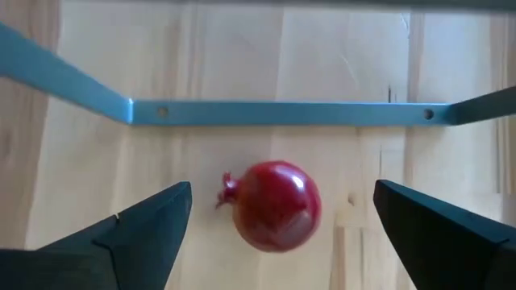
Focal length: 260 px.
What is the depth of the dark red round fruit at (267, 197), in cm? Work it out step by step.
Actual size ≈ 4.4 cm
Opposite edges: (257, 164), (284, 251)
Apparent size = √((284 − 257)² + (251 − 164)²) = 91 px
Depth = focal length × actual size ÷ apparent size = 260 × 4.4 ÷ 91 = 12.6 cm
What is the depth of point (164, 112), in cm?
15.6
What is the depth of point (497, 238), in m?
0.061
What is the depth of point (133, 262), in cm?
6.6
